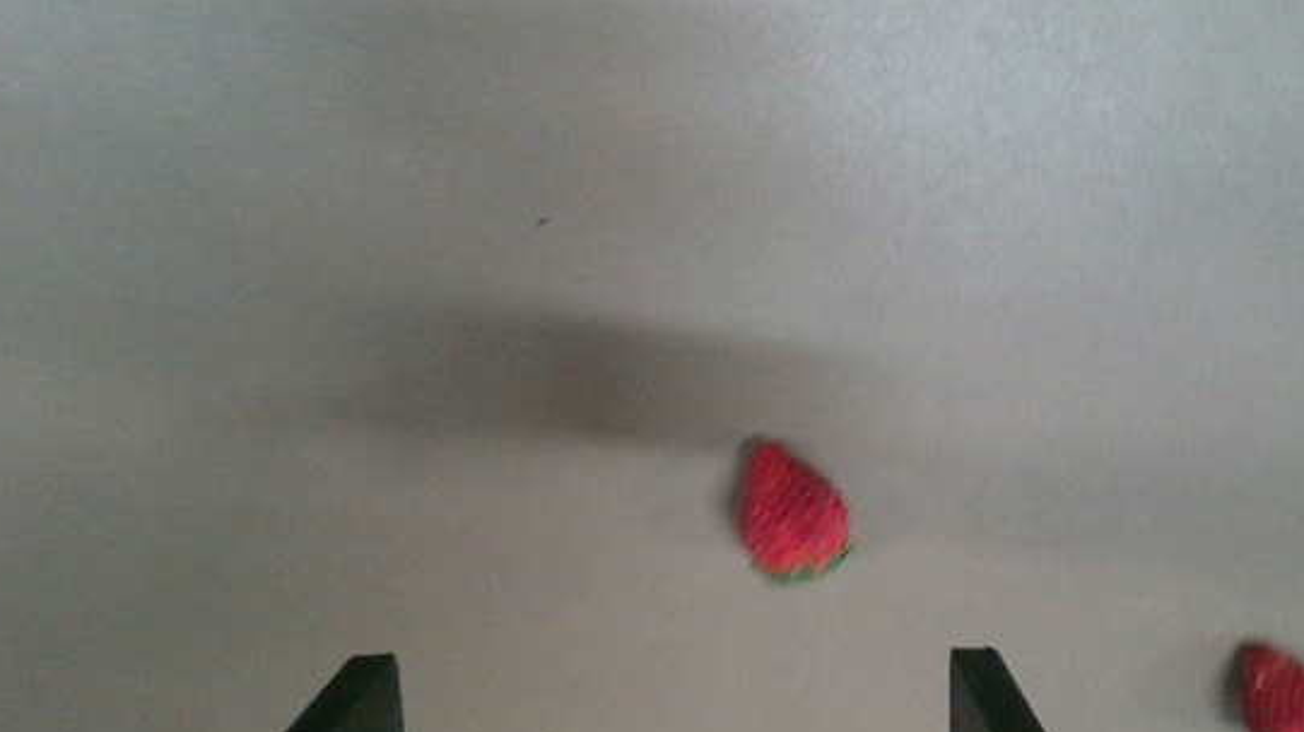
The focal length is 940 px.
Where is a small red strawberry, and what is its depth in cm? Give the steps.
Position in the image: (794, 521)
Edge pixels: (748, 486), (837, 560)
Size in the image = √((837 - 748)² + (560 - 486)²) = 116 px
Real size ≈ 3.2 cm
Depth = focal length × real size / size in the image = 940 × 3.2 / 116 = 25.9 cm
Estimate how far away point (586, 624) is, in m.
0.291
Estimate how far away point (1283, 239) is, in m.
0.255
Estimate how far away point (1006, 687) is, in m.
0.132
